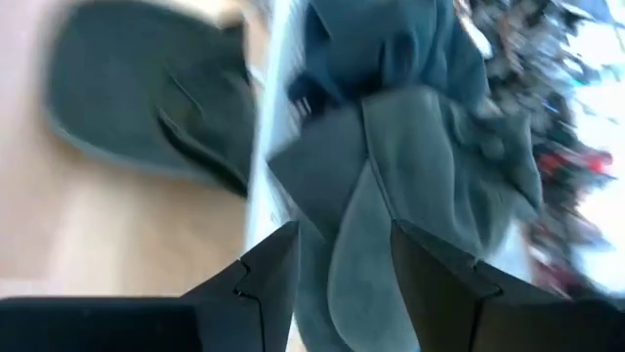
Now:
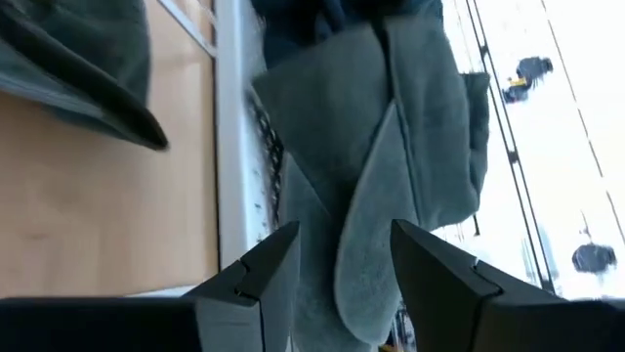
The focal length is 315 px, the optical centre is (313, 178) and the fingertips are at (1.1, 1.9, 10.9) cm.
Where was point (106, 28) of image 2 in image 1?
[225, 127]
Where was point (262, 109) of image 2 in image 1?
[275, 178]
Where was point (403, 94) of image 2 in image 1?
[376, 154]
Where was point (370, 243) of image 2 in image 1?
[356, 274]
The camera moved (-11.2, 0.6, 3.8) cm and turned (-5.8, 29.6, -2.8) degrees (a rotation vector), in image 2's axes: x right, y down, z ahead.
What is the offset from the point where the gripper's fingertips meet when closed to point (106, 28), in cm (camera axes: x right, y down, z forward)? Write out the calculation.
Match in image 1: (225, 127)
Lens distortion: small
With the camera's turn undone = (225, 127) rotated by (5.8, -29.6, 2.8) degrees = (-6, 56)
Parallax in x = -6 - 106 = -112 px
Pixels from centre = -6 - 313 = -319 px
Depth = (focal length × move right - pixels from centre × move ahead) / parallax = (315 × (-11.2) - (-319) × 3.8) / (-112) = (-3528 - (-1212.2)) / (-112) = -2315.8 / (-112) = 20.7 cm
Right of the camera ≈ -13.8 cm
Down from the camera ≈ -9.9 cm
From the fingertips = (right, down, depth) - fingertips = (-13.8, -9.9, 20.7) - (1.1, 1.9, 10.9) = (-14.9, -11.8, 9.8) cm
Would the fingertips close on that exact spot? no
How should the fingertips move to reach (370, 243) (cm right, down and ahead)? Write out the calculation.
Match in image 1: (356, 274)
Lens distortion: small
With the camera's turn undone = (356, 274) rotated by (5.8, -29.6, 2.8) degrees = (183, 243)
Parallax in x = 183 - 370 = -187 px
Pixels from centre = 183 - 313 = -130 px
Depth = (focal length × move right - pixels from centre × move ahead) / parallax = (315 × (-11.2) - (-130) × 3.8) / (-187) = (-3528 - (-494)) / (-187) = -3034 / (-187) = 16.2 cm
Right of the camera = (x - centre x) × depth / focal length = (370 - 313) × 16.2 / 315 = 2.9 cm
Down from the camera = (y - centre y) × depth / focal length = (243 - 178) × 16.2 / 315 = 3.3 cm
From the fingertips = (right, down, depth) - fingertips = (2.9, 3.3, 16.2) - (1.1, 1.9, 10.9) = (1.8, 1.4, 5.3) cm
Would the fingertips close on that exact spot? no
